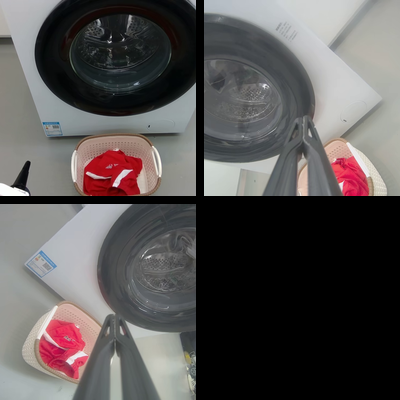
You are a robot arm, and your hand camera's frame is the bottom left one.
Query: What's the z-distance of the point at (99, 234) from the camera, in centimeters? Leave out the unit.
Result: 36.5
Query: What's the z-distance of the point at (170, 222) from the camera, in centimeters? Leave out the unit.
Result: 28.4
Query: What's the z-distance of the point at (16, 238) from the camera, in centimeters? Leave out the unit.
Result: 56.7
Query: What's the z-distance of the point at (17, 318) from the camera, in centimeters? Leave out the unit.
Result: 48.1
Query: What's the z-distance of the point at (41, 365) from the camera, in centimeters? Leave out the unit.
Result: 34.3
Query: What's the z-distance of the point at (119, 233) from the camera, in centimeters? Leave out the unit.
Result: 32.2
